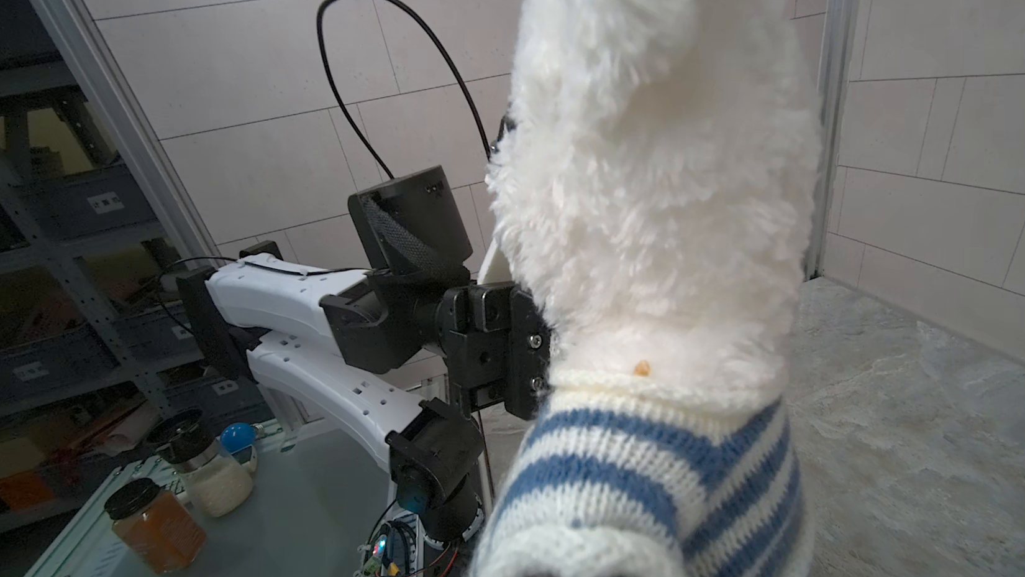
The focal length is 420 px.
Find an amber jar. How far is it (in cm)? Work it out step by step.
Location: (158, 527)
Opposite edges: (119, 489), (191, 561)
Apparent span = sqrt((191 - 119)^2 + (561 - 489)^2) = 102 px
Real span: about 11.1 cm
Distance from the camera = focal length * real span / apparent span = 420 * 11.1 / 102 = 45.7 cm
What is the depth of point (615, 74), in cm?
8.5
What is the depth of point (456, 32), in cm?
58.0
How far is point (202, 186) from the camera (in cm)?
55.6
